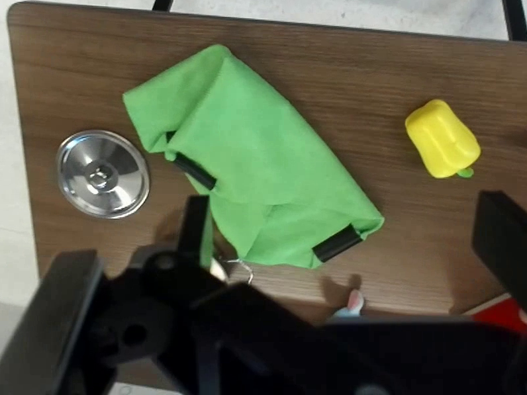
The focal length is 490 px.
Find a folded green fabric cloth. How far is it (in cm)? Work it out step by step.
Location: (263, 163)
Edge pixels: (169, 69), (330, 258)
Size in pixels = √((330 − 169)² + (258 − 69)²) = 248 px
Real size ≈ 23.8 cm
Distance from the camera = focal length × real size / size in pixels = 490 × 23.8 / 248 = 47.0 cm
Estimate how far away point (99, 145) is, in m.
0.466
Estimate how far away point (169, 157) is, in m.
0.448
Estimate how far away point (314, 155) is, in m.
0.437
